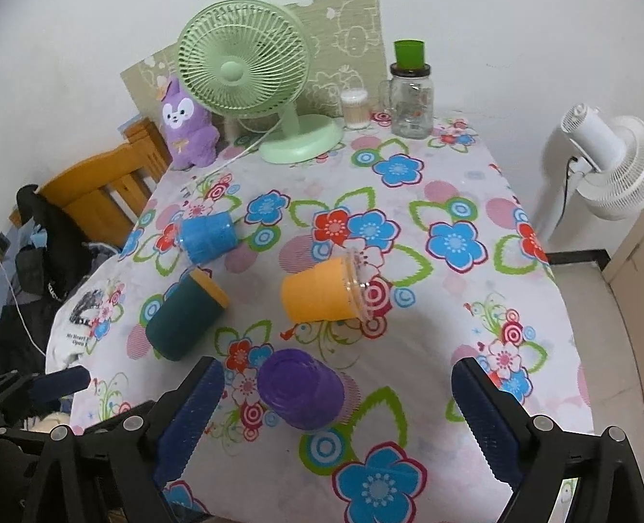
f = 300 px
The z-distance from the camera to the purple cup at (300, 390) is 8 in.
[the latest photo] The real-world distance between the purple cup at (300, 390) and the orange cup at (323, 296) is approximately 4 in.
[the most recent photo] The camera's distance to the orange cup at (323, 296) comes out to 11 in.
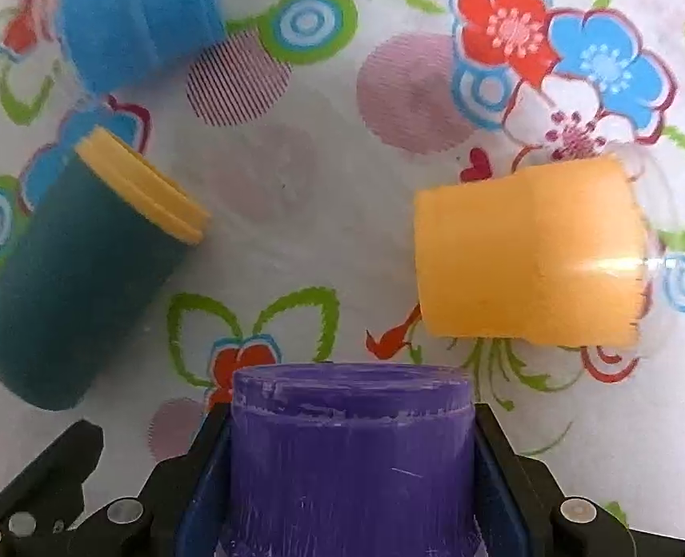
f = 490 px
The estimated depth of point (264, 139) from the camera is 9 in.
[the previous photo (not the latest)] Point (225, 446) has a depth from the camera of 10 in.
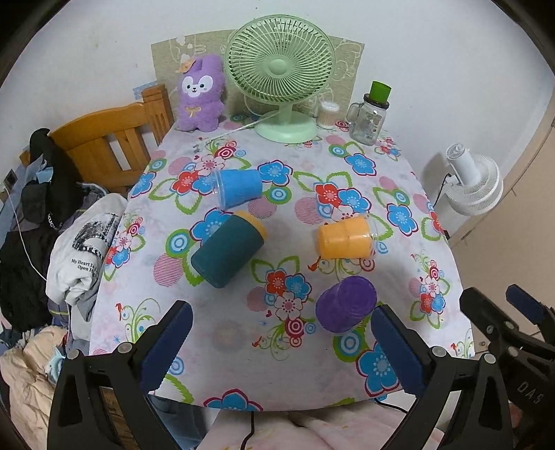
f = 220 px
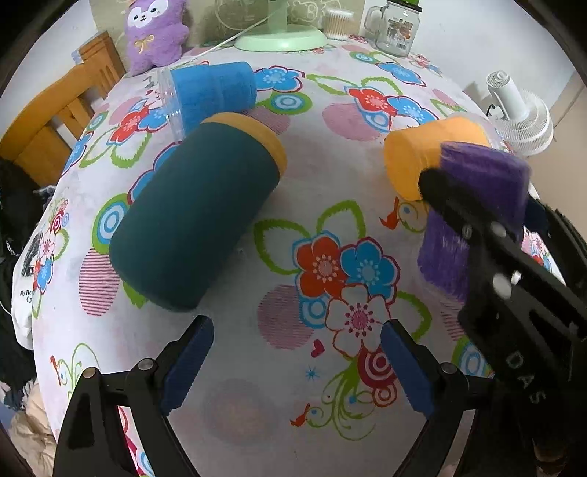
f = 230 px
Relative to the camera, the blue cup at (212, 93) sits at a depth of 5 in.
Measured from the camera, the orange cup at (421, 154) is 5 in away.
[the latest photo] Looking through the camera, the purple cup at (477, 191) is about 3 in away.
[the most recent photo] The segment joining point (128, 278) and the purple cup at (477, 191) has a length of 6 in.
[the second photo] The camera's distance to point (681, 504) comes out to 7 in.
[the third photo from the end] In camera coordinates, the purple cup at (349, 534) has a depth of 3 in.
